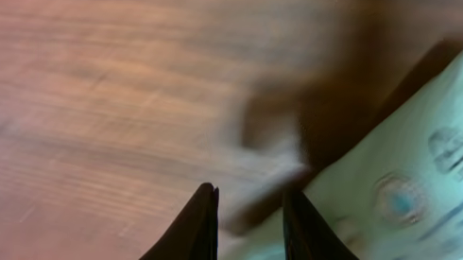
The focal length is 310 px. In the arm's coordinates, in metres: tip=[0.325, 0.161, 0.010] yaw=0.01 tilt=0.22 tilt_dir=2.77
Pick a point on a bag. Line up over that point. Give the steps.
Bag: pixel (445, 185)
Where the gripper would land: (269, 166)
Gap right in the image: about 0.054 m
Gap up in the image: about 0.009 m (measured in the arm's xy plane; from this camera angle, the point appears below the landing spot)
Image right, in the arm's axes = (cos(yaw), sin(yaw)) = (cos(0.01), sin(0.01)) = (1.000, 0.010)
Image up, in the arm's axes = (-sin(yaw), cos(yaw)) = (-0.010, 1.000)
Move = gap right * image right + gap up * image up = 0.054 * (1.000, 0.010) + 0.009 * (-0.010, 1.000) = (0.054, 0.010) m
Target = tip + move = (0.325, 0.161) + (0.054, 0.010) = (0.379, 0.171) m
Length of the move = sqrt(0.054^2 + 0.010^2) = 0.055 m
Lined up already (within 0.02 m)? 0.055 >= 0.02, so no
